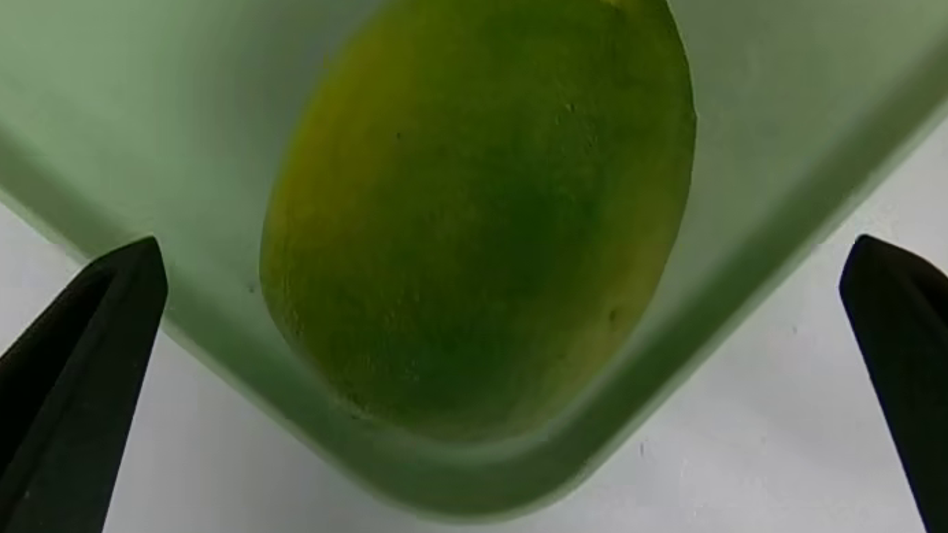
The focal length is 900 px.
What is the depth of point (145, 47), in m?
0.182
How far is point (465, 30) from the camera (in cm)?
12.1
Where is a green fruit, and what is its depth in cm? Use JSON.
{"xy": [487, 189], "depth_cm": 11.8}
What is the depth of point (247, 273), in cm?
19.2
